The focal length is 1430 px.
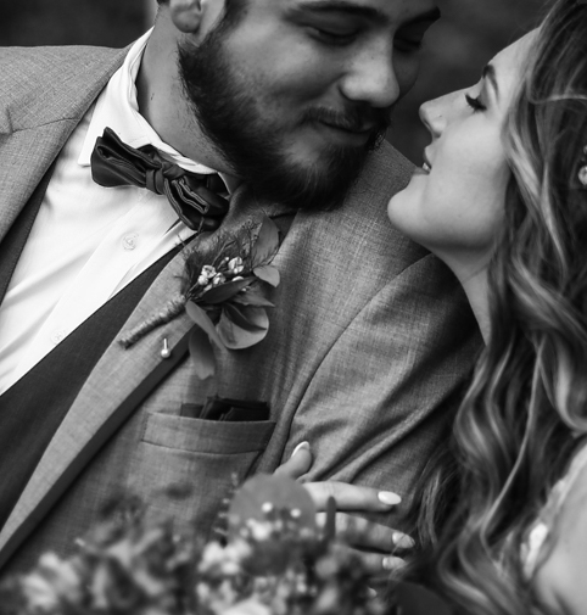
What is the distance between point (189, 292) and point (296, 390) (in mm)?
259

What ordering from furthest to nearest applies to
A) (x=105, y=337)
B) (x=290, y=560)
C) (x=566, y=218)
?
(x=105, y=337) > (x=566, y=218) > (x=290, y=560)

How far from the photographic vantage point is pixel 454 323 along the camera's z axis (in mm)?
2639

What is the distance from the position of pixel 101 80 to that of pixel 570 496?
1.48 metres

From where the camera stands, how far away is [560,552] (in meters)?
2.06

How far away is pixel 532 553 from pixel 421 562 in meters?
0.26

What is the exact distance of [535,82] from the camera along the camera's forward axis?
2.36m

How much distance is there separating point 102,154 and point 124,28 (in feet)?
32.3

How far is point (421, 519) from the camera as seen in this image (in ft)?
8.04

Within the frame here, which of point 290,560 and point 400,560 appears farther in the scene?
point 400,560

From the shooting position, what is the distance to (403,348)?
100 inches

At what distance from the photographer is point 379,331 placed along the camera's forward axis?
254 centimetres

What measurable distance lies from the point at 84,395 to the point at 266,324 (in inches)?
13.7

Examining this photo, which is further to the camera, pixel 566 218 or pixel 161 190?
pixel 161 190

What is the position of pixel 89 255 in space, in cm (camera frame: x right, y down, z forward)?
(-40, -10, 285)

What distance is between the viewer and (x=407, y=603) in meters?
1.93

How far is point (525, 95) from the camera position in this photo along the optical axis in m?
2.36

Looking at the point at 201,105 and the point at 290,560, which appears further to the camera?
the point at 201,105

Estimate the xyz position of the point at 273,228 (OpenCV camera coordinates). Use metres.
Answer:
(-0.04, -0.15, 2.67)

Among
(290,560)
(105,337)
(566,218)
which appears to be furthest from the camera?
(105,337)

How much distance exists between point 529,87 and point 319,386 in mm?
633

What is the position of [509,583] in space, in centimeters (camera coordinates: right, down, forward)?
(32, 41, 213)

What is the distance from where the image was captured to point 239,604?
170 centimetres
